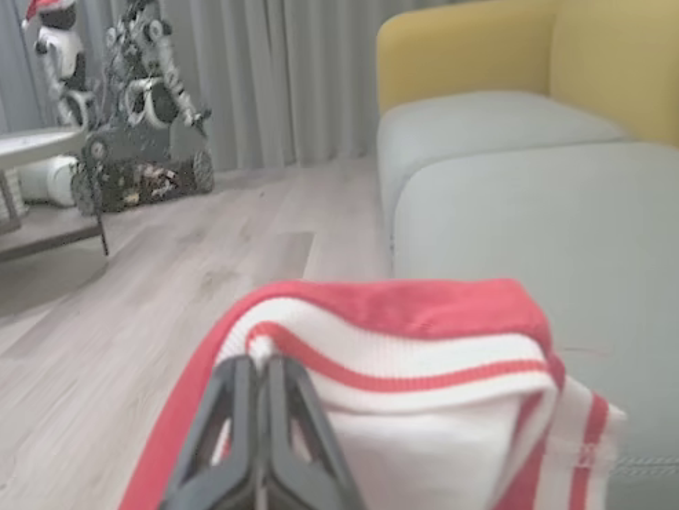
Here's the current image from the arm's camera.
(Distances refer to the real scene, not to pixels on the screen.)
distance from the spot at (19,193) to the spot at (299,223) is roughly 1.63m
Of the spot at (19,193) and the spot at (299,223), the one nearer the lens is the spot at (299,223).
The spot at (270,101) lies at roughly 3.65m from the camera.
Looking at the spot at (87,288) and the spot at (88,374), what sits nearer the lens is the spot at (88,374).
